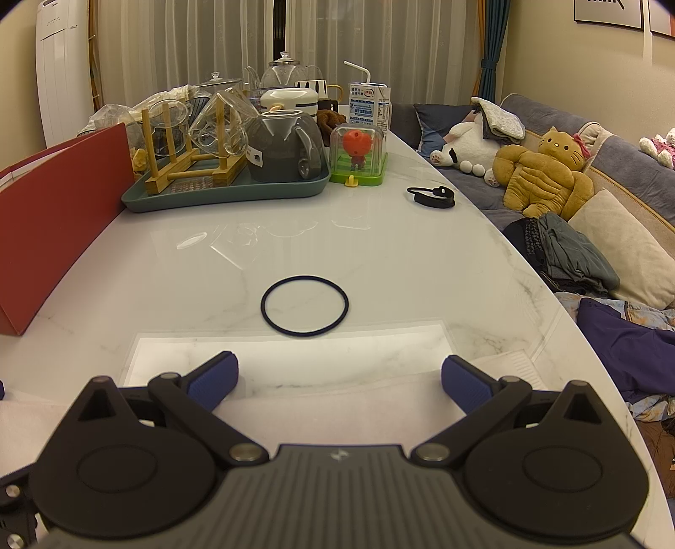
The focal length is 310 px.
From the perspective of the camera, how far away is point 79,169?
0.708 ft

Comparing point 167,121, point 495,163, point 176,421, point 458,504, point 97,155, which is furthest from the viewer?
point 495,163

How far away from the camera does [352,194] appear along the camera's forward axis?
329mm

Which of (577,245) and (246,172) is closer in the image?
(246,172)

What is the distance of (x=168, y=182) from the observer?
35.2 cm

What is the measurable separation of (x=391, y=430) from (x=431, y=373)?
4.1cm

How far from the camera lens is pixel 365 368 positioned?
15.9 centimetres

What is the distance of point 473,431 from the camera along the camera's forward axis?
0.206 ft

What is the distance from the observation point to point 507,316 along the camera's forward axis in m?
0.190

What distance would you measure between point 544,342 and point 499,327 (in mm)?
34

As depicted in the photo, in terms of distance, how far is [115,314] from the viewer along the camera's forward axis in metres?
0.182

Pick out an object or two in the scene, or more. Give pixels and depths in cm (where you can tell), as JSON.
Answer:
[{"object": "black ring", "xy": [305, 306]}, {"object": "teal tray", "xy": [220, 192], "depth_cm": 30.0}, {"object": "bag", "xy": [338, 406], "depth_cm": 14.1}]

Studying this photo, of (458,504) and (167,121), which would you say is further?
(167,121)

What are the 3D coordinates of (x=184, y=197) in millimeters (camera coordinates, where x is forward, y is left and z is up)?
(297, 164, 102)

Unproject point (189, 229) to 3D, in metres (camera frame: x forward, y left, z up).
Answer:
(0.269, 0.140, 0.059)

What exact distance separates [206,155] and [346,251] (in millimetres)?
316

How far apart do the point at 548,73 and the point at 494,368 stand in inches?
60.54

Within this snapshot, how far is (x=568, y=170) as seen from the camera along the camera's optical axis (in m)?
0.887
